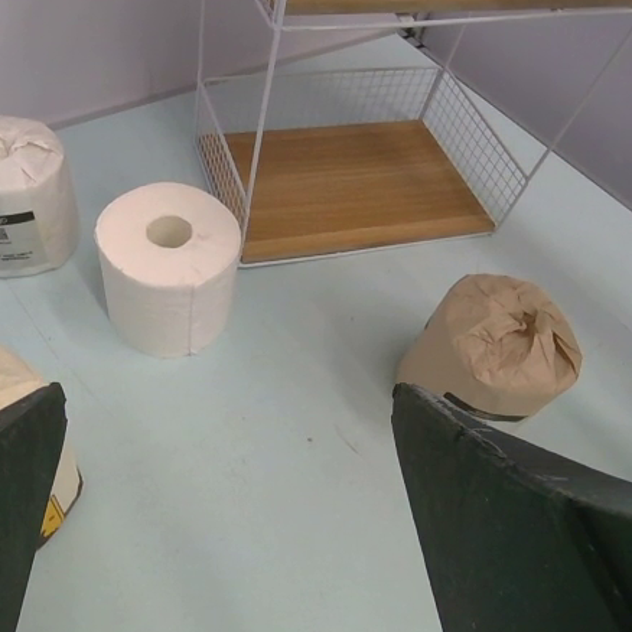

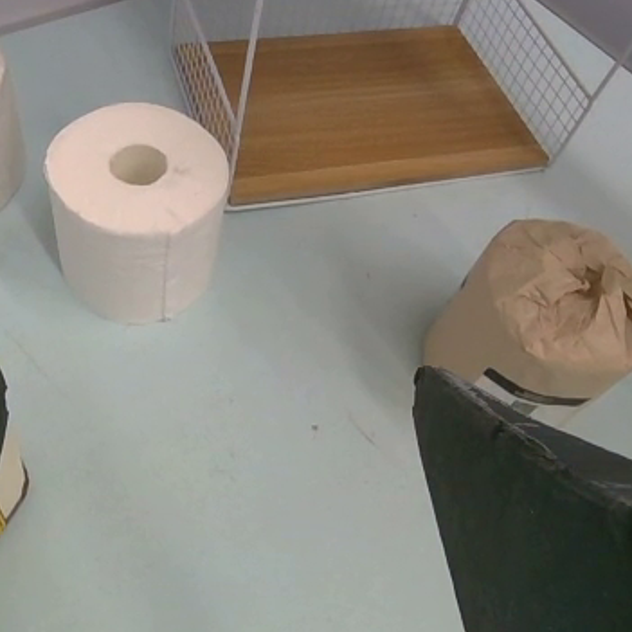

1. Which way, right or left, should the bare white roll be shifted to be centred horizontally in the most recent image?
right
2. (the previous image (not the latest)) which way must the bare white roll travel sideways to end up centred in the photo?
right
